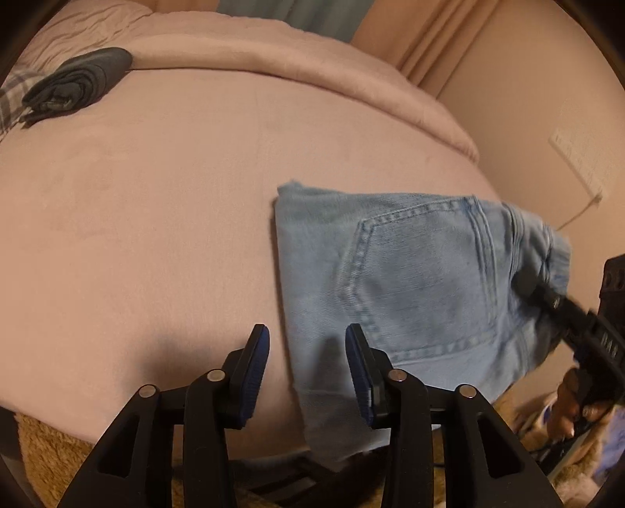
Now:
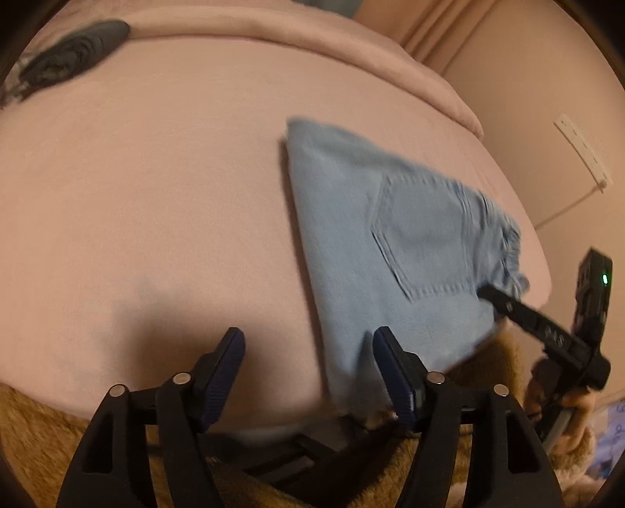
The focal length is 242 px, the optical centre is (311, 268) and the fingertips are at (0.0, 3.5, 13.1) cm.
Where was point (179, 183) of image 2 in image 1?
[181, 244]
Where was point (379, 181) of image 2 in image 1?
[353, 232]
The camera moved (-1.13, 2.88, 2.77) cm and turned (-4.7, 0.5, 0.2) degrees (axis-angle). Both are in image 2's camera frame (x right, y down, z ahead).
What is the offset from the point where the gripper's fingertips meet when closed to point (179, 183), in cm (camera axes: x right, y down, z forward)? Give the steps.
Match in image 1: (181, 244)
Lens distortion: too large to triangulate
Estimated depth ≈ 15.0 cm
Right of the camera ≈ -9.6 cm
Down from the camera ≈ -6.2 cm
Offset = (right, down, depth) − fingertips = (-9.6, -6.2, 15.0) − (0.0, 3.5, 13.1) = (-9.6, -9.7, 1.9) cm
Between the fingers? no
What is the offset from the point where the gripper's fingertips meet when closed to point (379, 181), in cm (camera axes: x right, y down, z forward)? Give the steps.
Match in image 1: (353, 232)
Lens distortion: too large to triangulate
Estimated depth ≈ 16.6 cm
Right of the camera ≈ 5.1 cm
Down from the camera ≈ -6.5 cm
Offset = (right, down, depth) − fingertips = (5.1, -6.5, 16.6) − (0.0, 3.5, 13.1) = (5.1, -10.0, 3.5) cm
Between the fingers? no
